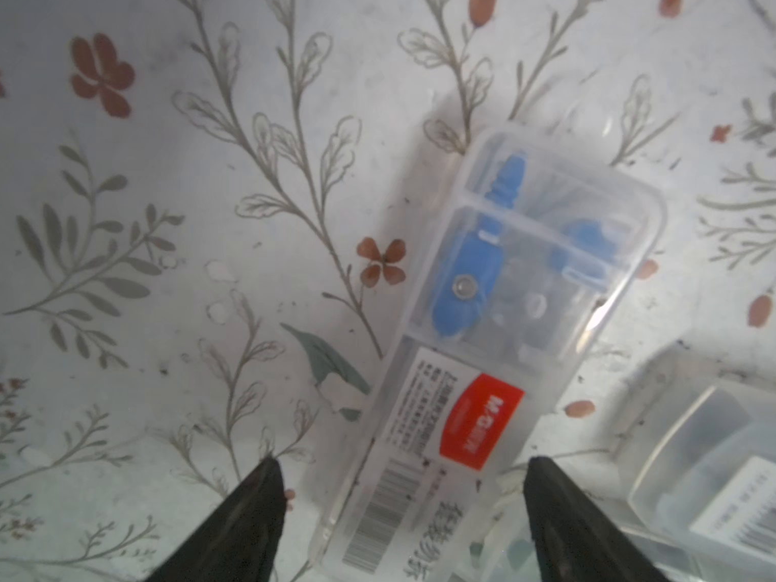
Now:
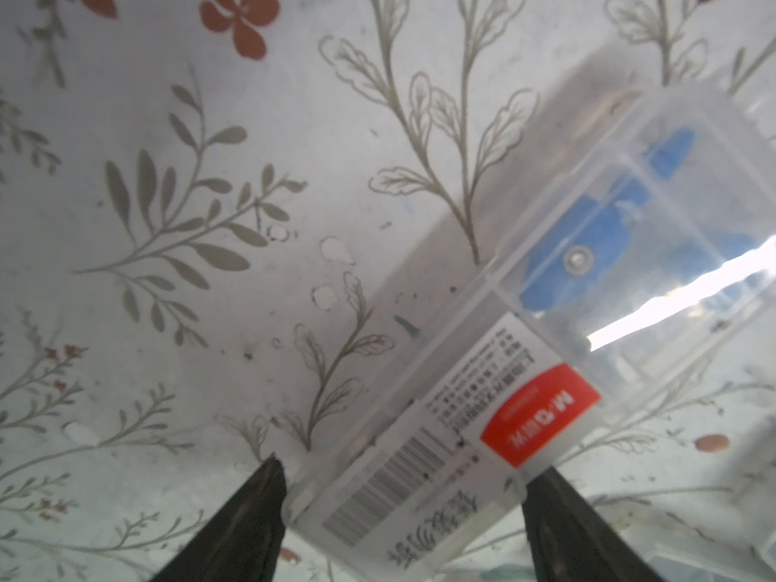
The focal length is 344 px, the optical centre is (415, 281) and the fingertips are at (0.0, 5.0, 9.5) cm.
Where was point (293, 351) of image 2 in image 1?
[201, 364]
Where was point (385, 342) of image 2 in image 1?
[277, 347]
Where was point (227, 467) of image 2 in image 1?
[164, 473]
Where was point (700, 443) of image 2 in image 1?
[569, 410]
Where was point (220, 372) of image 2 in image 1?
[143, 389]
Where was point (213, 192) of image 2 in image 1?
[108, 232]
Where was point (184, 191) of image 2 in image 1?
[85, 234]
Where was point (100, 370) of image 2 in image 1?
[42, 397]
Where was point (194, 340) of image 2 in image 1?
[116, 363]
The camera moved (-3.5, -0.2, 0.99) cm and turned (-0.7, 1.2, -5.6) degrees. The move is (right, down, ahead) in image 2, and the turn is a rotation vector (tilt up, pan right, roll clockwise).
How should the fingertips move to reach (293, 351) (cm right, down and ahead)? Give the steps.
Same point in image 1: (201, 364)
Lens distortion: small
Corrected for the turn = (201, 364) rotated by (0.7, -1.2, 5.6) degrees = (184, 339)
Parallax in x = 184 - 293 = -109 px
Pixels from centre = 184 - 415 = -231 px
Depth = (focal length · move right - pixels from centre · move ahead) / parallax = (344 · (-3.5) - (-231) · 0.99) / (-109) = (-1204 - (-228.69)) / (-109) = -975.31 / (-109) = 8.9 cm
Right of the camera = (x - centre x) · depth / focal length = (293 - 415) · 8.9 / 344 = -3.2 cm
Down from the camera = (y - centre y) · depth / focal length = (351 - 281) · 8.9 / 344 = 1.8 cm
Offset = (right, down, depth) - fingertips = (-3.2, 1.8, 8.9) - (0.0, 5.0, 9.5) = (-3.2, -3.2, -0.6) cm
Between the fingers? no
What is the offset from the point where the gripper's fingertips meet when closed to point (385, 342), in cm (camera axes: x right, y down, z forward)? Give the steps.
Same point in image 1: (277, 347)
Lens distortion: small
Corrected for the turn = (277, 347) rotated by (0.7, -1.2, 5.6) degrees = (263, 329)
Parallax in x = 263 - 385 = -122 px
Pixels from centre = 263 - 415 = -152 px
Depth = (focal length · move right - pixels from centre · move ahead) / parallax = (344 · (-3.5) - (-152) · 0.99) / (-122) = (-1204 - (-150.48)) / (-122) = -1053.52 / (-122) = 8.6 cm
Right of the camera = (x - centre x) · depth / focal length = (385 - 415) · 8.6 / 344 = -0.8 cm
Down from the camera = (y - centre y) · depth / focal length = (342 - 281) · 8.6 / 344 = 1.5 cm
Offset = (right, down, depth) - fingertips = (-0.8, 1.5, 8.6) - (0.0, 5.0, 9.5) = (-0.8, -3.5, -0.9) cm
Between the fingers? no
